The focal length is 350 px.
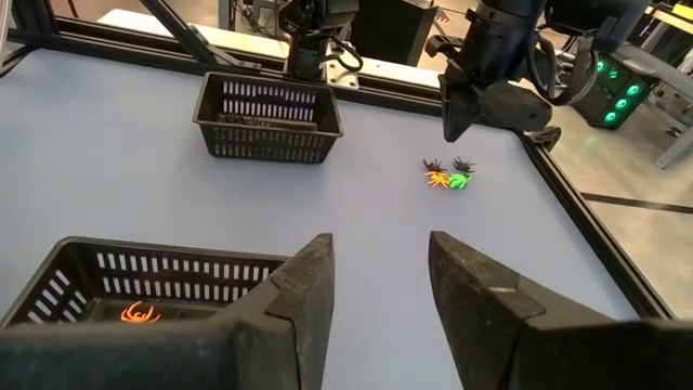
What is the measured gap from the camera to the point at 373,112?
546 mm

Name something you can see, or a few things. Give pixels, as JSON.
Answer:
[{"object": "orange spider", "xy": [140, 314]}]

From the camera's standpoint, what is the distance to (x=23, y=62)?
0.444 m

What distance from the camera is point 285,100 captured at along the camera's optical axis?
45.3 cm

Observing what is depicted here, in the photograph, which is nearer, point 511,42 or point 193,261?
point 193,261

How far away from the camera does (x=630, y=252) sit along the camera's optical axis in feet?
6.071

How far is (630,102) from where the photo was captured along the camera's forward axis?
112.94 inches

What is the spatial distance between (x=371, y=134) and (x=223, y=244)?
26.9 centimetres

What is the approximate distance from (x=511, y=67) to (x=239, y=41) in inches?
17.90

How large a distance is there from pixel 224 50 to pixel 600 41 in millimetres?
496

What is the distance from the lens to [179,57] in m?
0.500

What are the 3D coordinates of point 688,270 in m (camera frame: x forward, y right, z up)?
(1.845, 1.815, -0.410)

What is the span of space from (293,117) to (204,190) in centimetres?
16.7

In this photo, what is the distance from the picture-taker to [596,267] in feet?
1.308

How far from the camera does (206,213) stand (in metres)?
0.333

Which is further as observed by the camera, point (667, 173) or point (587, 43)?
point (667, 173)

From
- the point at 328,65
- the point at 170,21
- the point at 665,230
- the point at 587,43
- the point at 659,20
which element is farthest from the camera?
the point at 659,20

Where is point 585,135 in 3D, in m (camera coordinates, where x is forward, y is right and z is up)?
(2.830, 1.950, 0.463)
